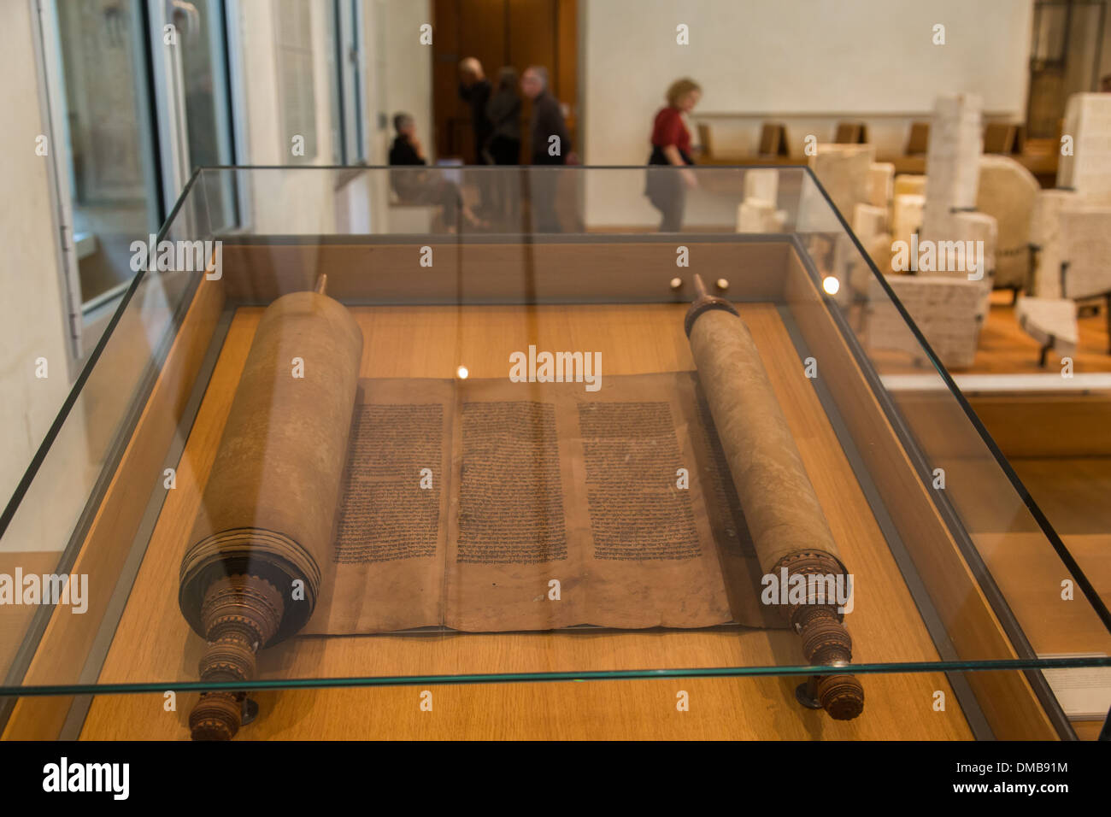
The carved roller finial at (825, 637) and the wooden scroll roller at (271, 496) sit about 0.66 meters from each other.
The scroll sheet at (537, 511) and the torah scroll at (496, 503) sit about 0.05 meters from each other.
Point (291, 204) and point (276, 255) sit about 0.31 meters from each other.
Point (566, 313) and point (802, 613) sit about 0.70 meters from each other.
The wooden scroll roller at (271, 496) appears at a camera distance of 1.72 meters.
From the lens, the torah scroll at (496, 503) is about 1.80 meters away.
